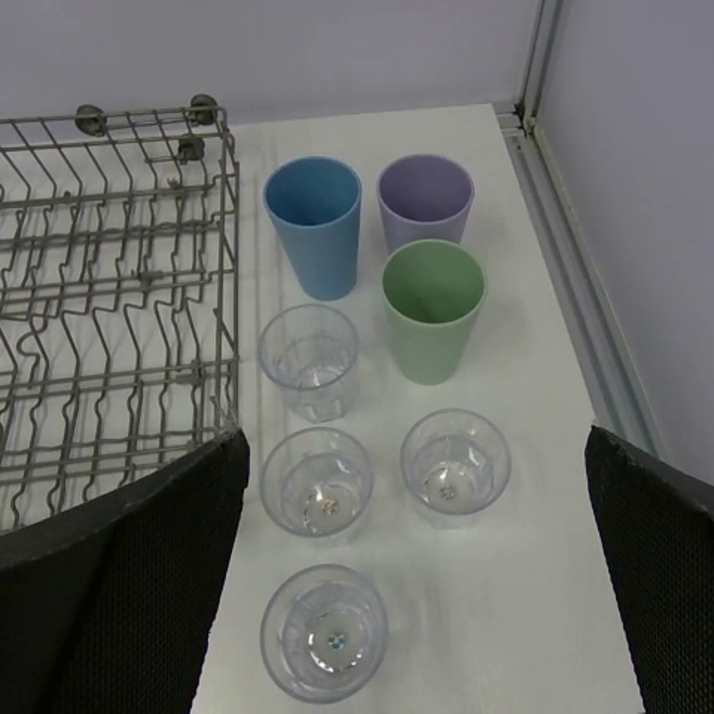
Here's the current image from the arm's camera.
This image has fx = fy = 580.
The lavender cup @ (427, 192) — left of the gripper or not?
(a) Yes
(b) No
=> (b)
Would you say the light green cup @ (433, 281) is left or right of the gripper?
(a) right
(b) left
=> (a)
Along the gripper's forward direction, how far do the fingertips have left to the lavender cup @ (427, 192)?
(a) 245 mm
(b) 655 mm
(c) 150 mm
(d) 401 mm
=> (d)
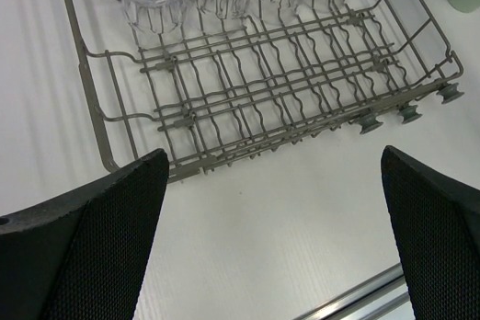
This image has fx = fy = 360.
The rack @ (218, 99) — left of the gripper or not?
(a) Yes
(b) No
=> (a)
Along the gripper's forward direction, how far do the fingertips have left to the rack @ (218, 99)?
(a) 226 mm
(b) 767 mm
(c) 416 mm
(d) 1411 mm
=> (a)
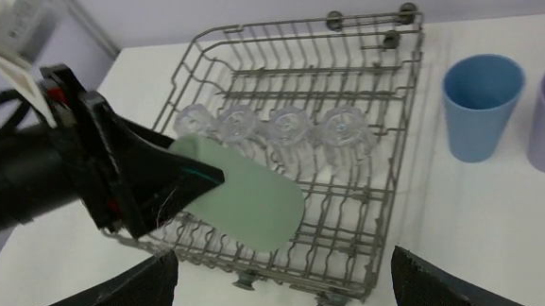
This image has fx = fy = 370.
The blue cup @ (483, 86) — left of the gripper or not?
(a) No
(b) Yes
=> (a)
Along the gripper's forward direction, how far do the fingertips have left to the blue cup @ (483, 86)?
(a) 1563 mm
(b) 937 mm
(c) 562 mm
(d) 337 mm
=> (d)
